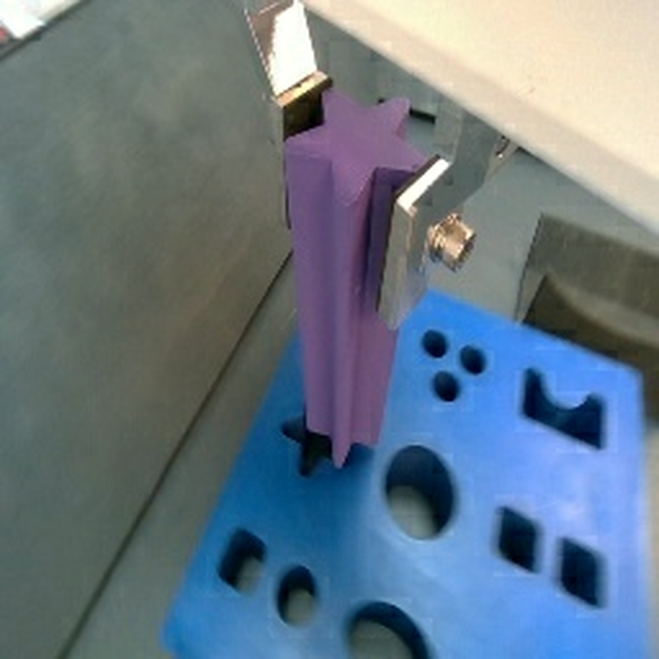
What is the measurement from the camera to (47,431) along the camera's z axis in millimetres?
243

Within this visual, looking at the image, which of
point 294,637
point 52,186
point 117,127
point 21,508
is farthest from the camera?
point 117,127

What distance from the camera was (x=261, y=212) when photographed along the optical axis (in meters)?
0.37

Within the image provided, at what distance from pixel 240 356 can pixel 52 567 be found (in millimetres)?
164

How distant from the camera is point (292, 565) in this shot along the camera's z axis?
0.22m

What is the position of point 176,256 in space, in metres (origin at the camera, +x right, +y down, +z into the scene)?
(-0.111, -0.044, 0.309)

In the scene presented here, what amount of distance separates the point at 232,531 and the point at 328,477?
0.06 meters

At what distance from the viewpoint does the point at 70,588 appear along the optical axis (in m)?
0.24

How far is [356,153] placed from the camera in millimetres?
122

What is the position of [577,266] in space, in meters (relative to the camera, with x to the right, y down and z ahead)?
(0.231, -0.045, 0.360)

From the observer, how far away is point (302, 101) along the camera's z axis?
132 millimetres

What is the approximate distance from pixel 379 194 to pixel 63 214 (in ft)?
0.76

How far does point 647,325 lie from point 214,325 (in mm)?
366

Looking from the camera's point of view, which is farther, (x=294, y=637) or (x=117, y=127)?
(x=117, y=127)

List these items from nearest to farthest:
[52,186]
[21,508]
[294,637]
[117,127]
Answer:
[294,637] → [21,508] → [52,186] → [117,127]

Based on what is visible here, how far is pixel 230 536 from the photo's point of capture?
0.23 m

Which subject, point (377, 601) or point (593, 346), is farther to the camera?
point (593, 346)

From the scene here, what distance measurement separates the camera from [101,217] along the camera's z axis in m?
0.28

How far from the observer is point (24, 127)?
25.1cm

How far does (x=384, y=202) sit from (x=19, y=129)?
251mm

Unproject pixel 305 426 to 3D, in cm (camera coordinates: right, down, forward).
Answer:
(-1.1, 4.5, 25.9)

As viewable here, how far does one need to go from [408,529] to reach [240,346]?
0.567 feet

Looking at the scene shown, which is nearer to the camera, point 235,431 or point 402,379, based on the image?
point 402,379
